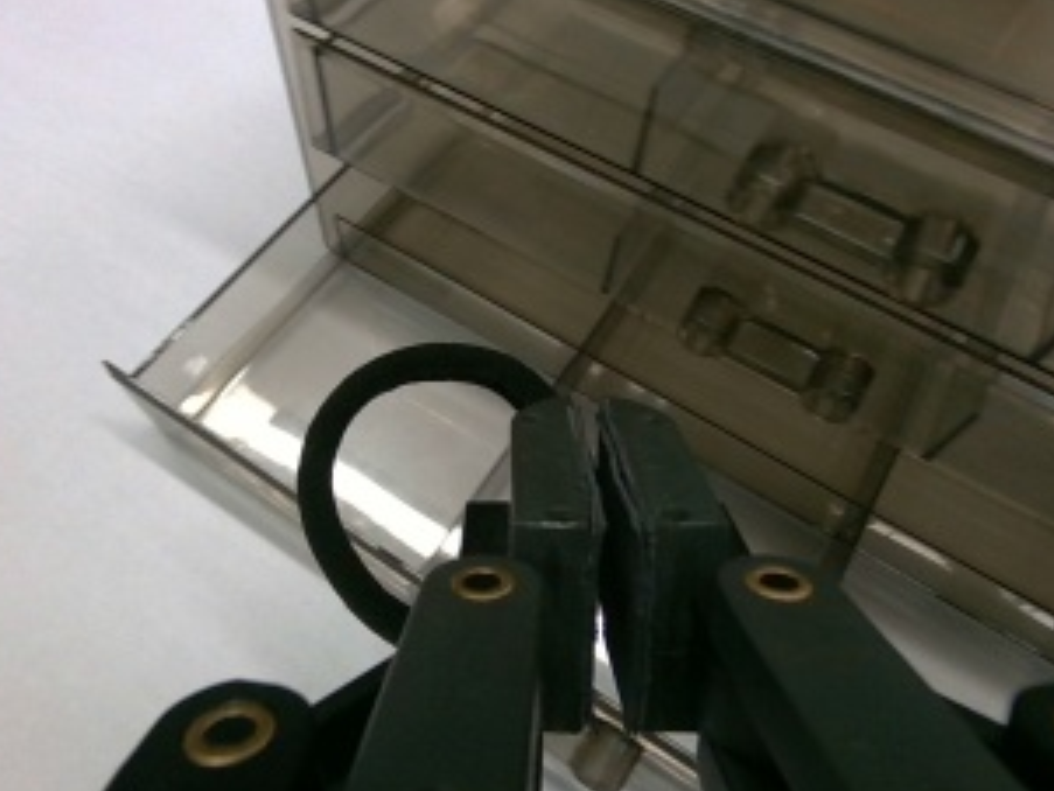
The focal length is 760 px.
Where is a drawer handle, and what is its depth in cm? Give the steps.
Location: (922, 243)
Edges: (739, 170), (964, 275)
Size in the image = sqrt((964 - 739)**2 + (275 - 170)**2) = 248 px
Actual size ~ 3.5 cm
Distance = focal length * actual size / size in the image = 760 * 3.5 / 248 = 10.7 cm
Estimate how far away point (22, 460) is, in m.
0.179
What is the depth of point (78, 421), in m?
0.184
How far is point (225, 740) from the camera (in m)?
0.056
